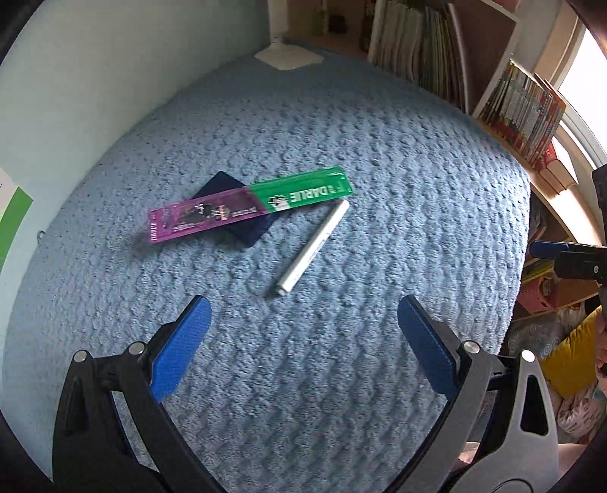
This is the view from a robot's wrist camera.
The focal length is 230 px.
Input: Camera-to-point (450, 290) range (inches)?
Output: around 8.2 in
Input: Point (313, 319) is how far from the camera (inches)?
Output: around 7.9 in
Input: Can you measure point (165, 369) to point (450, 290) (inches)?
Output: around 9.8 in
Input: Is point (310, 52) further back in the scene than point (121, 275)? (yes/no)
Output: yes
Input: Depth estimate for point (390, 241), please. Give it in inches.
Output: around 9.1 in
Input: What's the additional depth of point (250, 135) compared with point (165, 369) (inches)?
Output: around 8.8 in
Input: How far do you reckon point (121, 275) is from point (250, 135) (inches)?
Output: around 9.5 in
